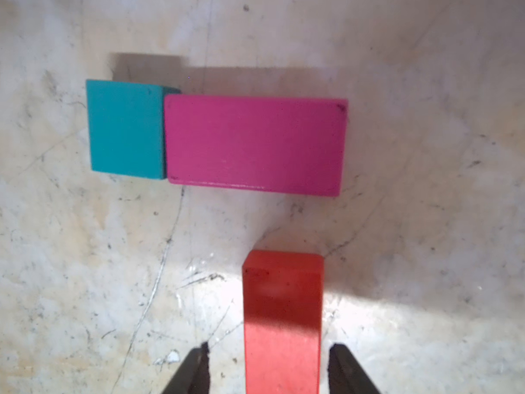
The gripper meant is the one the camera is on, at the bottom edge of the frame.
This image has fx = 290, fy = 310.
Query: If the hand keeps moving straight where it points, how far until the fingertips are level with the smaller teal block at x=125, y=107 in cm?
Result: 4.3cm
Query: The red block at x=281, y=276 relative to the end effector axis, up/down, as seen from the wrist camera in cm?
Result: up by 1.9cm
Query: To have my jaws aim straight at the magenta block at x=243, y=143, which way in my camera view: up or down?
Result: up
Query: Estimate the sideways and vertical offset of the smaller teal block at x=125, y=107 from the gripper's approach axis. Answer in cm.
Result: left by 5.0cm; up by 7.1cm
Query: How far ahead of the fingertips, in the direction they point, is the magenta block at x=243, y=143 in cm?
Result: 3.4cm
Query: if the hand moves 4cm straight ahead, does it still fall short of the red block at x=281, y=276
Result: no
